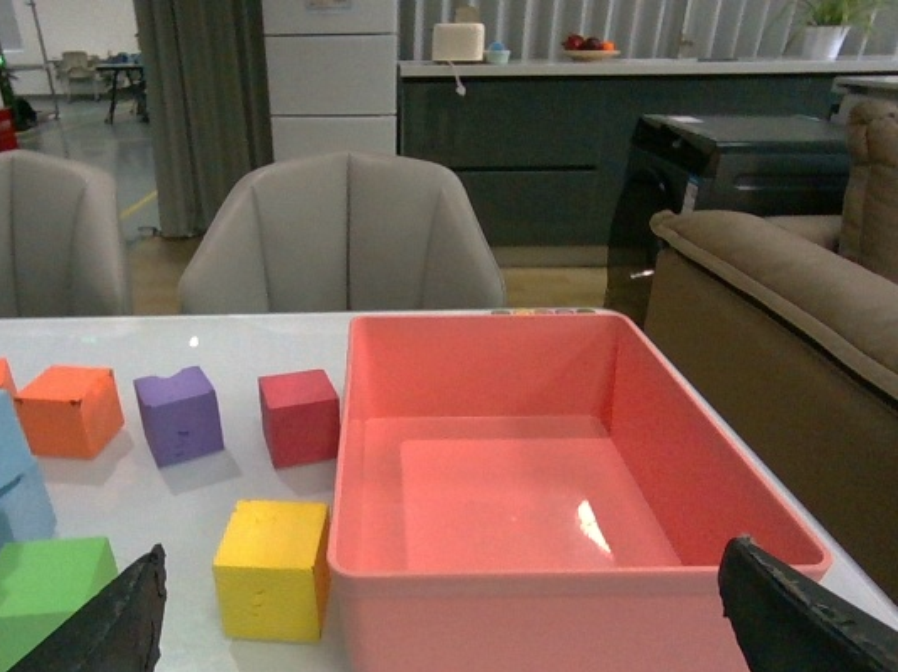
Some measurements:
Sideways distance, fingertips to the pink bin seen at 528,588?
right: 7.3 cm

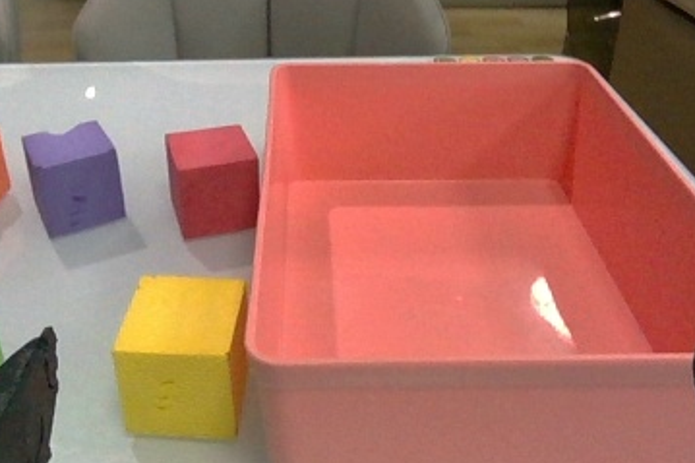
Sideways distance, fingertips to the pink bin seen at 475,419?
right: 7.7 cm

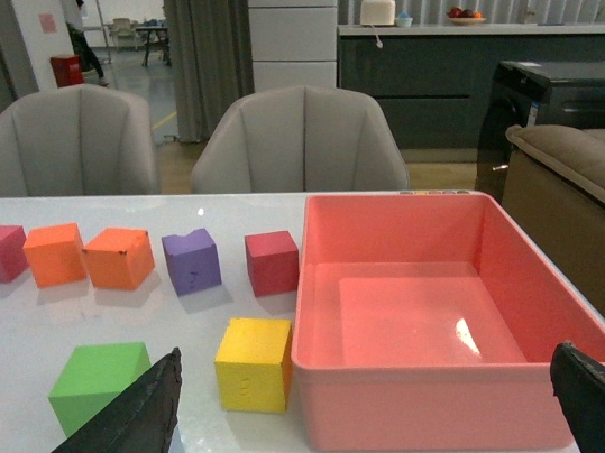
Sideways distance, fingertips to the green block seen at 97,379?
left: 18.6 cm

